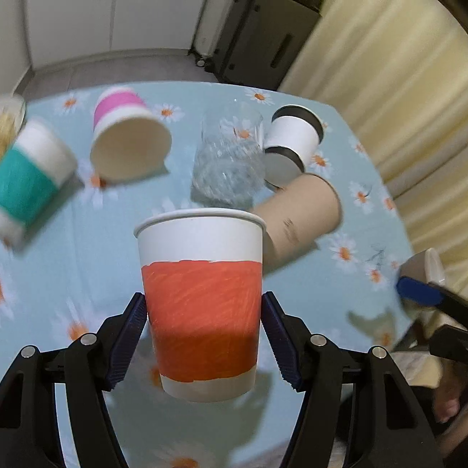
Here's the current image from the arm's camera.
[INFO] the orange-banded white paper cup located at (202, 310) physical width: 56 millimetres.
[INFO] camera-to-teal-banded cup located at (24, 184) distance: 128 millimetres.
[INFO] est. distance the pink-banded cup located at (129, 144) to the teal-banded cup located at (24, 184): 95 millimetres.
[INFO] real distance the black-banded cup located at (293, 140) to the orange-banded white paper cup located at (202, 310): 208 millimetres.
